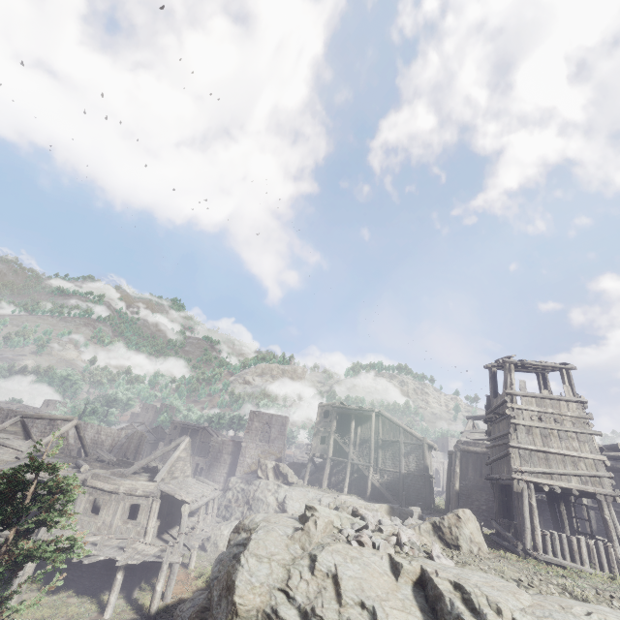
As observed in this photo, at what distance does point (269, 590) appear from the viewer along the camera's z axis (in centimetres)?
813

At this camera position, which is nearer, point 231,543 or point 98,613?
point 231,543

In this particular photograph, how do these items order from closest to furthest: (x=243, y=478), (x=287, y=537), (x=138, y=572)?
(x=287, y=537)
(x=138, y=572)
(x=243, y=478)

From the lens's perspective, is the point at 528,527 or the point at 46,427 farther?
the point at 46,427

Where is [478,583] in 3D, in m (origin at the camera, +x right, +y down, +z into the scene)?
(4.21, 6.86, 7.77)

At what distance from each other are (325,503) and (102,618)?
17.2 meters

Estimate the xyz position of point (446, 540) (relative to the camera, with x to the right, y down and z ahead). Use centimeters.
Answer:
(519, 878, 1183)

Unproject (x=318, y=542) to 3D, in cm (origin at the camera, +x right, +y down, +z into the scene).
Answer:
(25, 711, 946)

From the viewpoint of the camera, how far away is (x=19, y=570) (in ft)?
37.9

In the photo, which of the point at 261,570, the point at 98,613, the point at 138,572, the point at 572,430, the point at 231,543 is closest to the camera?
the point at 261,570

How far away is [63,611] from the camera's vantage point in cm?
1530

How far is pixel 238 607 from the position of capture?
303 inches

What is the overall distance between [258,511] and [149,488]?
11717mm

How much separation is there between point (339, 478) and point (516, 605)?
29464mm

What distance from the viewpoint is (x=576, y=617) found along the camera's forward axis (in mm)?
7047

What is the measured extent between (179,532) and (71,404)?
6961cm

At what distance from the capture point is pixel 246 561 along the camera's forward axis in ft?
28.3

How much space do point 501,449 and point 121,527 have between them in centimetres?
2243

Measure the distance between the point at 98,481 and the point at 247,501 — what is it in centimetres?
1405

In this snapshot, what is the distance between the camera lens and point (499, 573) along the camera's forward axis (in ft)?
30.7

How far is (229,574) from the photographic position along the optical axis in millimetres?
8695

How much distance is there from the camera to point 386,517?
13656 mm

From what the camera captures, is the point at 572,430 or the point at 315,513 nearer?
the point at 315,513
